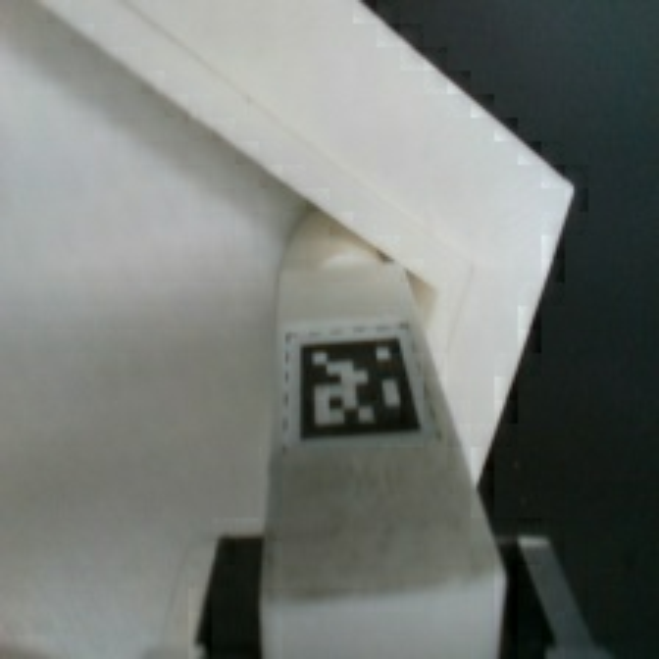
camera proximity pixel <631, 363> vs pixel <75, 175>: Pixel <75, 175>.
distance pixel <4, 398> to pixel <631, 363>: 20.8 centimetres.
pixel <333, 104> depth (from camera): 10.6 centimetres.
how much farther pixel <636, 428> is than pixel <25, 101>: 5.5 centimetres.
camera range to pixel <4, 398>: 13.8 centimetres.
